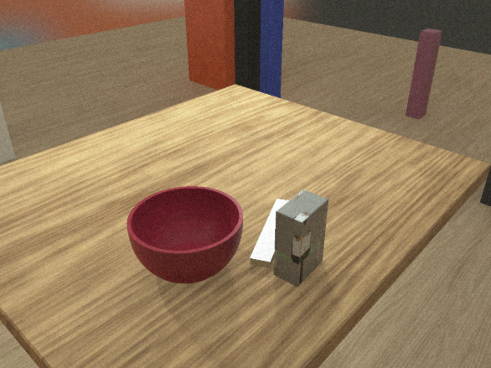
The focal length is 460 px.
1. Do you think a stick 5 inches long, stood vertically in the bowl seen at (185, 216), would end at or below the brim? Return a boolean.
False
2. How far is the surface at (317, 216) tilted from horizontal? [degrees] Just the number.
90
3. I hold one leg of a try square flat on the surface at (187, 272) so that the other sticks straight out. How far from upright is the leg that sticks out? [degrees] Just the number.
75
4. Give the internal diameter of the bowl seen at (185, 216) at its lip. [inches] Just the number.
5
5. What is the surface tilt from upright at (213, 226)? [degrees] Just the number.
31
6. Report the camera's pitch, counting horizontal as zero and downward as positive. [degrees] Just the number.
31
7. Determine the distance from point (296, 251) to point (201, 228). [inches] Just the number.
6
